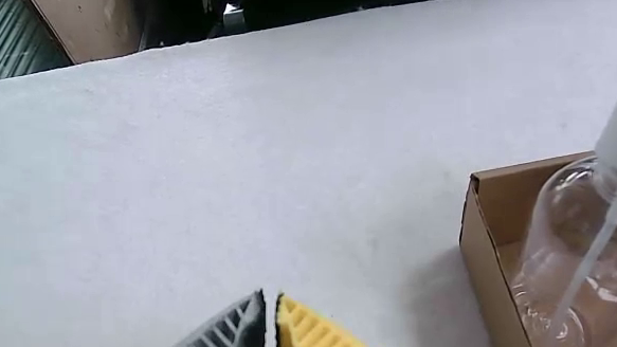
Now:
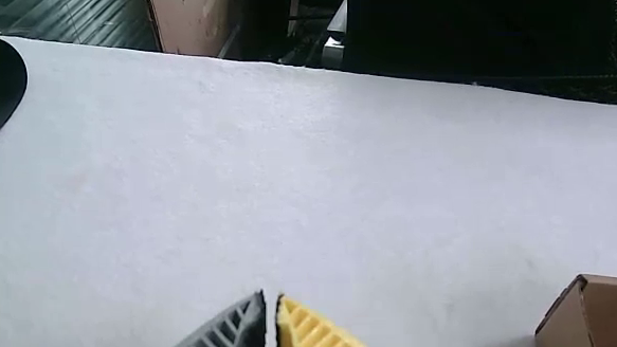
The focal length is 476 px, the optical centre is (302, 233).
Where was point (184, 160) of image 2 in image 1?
[86, 174]
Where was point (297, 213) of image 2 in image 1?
[209, 193]
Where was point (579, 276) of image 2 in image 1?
[472, 176]
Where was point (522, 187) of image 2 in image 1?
[427, 99]
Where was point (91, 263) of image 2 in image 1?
[13, 307]
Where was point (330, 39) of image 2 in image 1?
[228, 6]
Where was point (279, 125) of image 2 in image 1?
[176, 109]
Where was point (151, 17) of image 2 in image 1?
[52, 36]
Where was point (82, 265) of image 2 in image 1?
[4, 311]
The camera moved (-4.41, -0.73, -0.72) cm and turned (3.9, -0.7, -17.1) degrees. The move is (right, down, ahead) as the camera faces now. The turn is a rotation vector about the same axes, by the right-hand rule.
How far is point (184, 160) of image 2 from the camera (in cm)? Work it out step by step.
Match in image 1: (86, 174)
Lens distortion: small
Corrected for the turn = (86, 174) rotated by (-3.9, 0.7, 17.1) degrees = (117, 147)
Shift in x = 117 - 184 = -67 px
Pixels from centre = 117 - 302 = -185 px
Depth = (focal length × move right - pixels from centre × move ahead) / shift = (476 × (-4.41) - (-185) × (-0.72)) / (-67) = (-2099.16 - 133.2) / (-67) = -2232.36 / (-67) = 33.3 cm
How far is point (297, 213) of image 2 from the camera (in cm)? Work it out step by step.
Match in image 1: (209, 193)
Lens distortion: small
Corrected for the turn = (209, 193) rotated by (-3.9, 0.7, 17.1) degrees = (226, 201)
Shift in x = 226 - 297 = -71 px
Pixels from centre = 226 - 302 = -76 px
Depth = (focal length × move right - pixels from centre × move ahead) / shift = (476 × (-4.41) - (-76) × (-0.72)) / (-71) = (-2099.16 - 54.72) / (-71) = -2153.88 / (-71) = 30.3 cm
